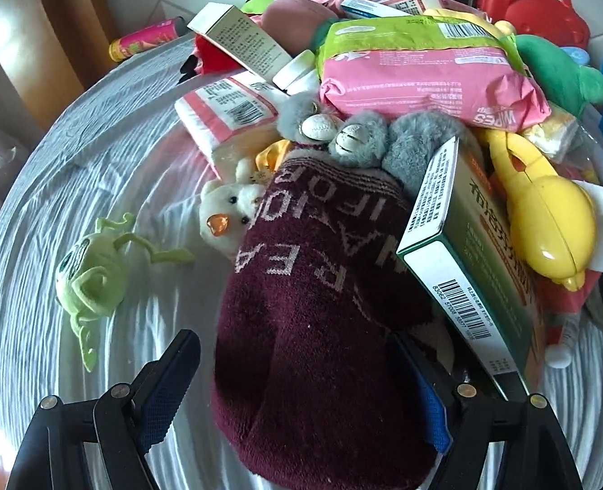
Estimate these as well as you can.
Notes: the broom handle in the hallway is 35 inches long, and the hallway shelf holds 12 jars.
Could you estimate how far pixel (403, 279) is from the camera? Round it. Pixel (403, 279) is at a depth of 0.11m.
how far the point seen at (466, 274) from the point seen at (91, 274)
Round it. The estimated distance from the point seen at (91, 274) to the point seen at (466, 274) is 0.19m.
Give the depth of the point seen at (91, 274) relative to the camera. Round it. Measured from the camera, the point seen at (91, 274) is 0.13m away.
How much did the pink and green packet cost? I can't tell what the packet cost from the photo.
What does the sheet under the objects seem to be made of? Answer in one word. Fabric
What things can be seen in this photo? There is a maroon knitted item with lettering, several soft toys, a pink and green wipes packet, some boxes and a yellow plastic-looking object on a pale cloth.
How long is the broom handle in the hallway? According to the notes, the broom handle is 35 inches long.
